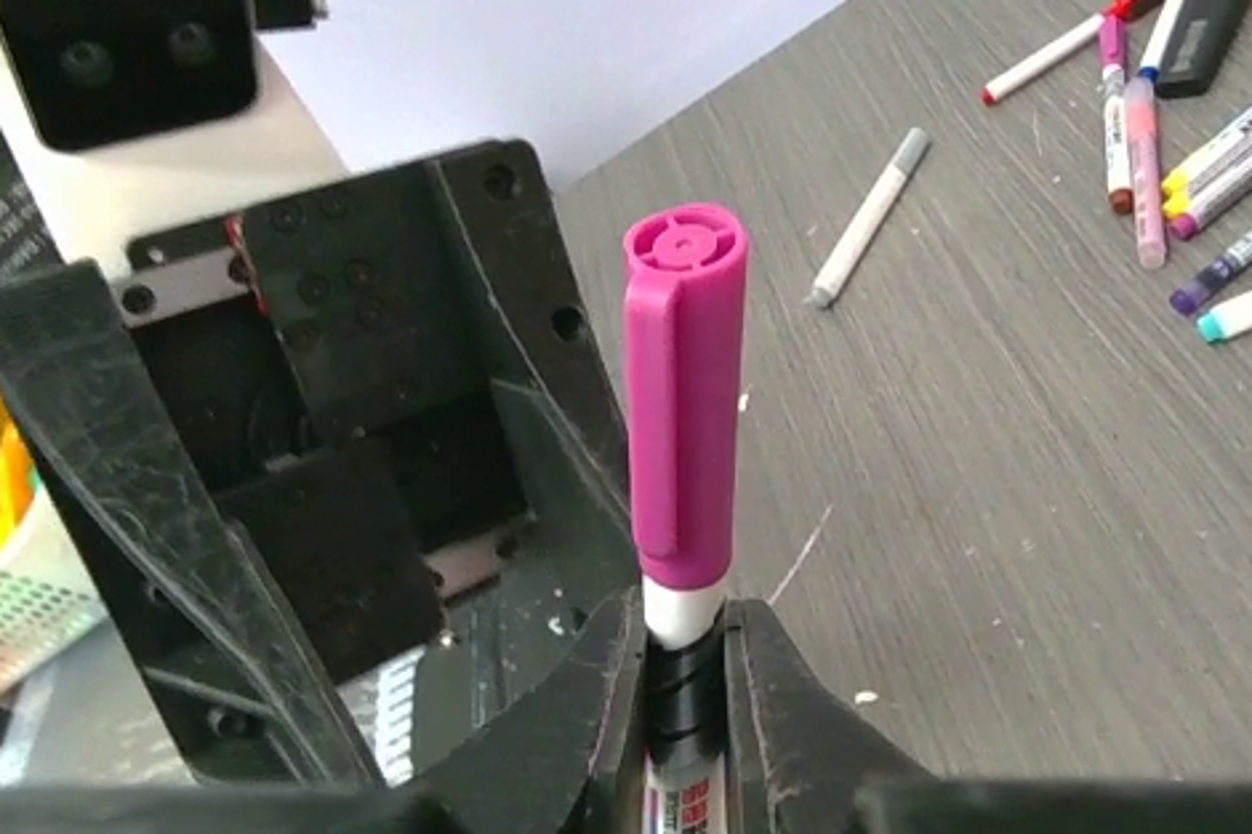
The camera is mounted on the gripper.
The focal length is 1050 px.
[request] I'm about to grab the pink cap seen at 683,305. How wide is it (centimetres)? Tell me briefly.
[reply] The estimated width of the pink cap seen at 683,305 is 1.1 centimetres.
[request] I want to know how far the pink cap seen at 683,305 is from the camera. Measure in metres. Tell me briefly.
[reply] The camera sees the pink cap seen at 683,305 at a depth of 0.098 metres.
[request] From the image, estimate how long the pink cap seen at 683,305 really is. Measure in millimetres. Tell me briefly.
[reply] From one end to the other, the pink cap seen at 683,305 is roughly 43 millimetres.
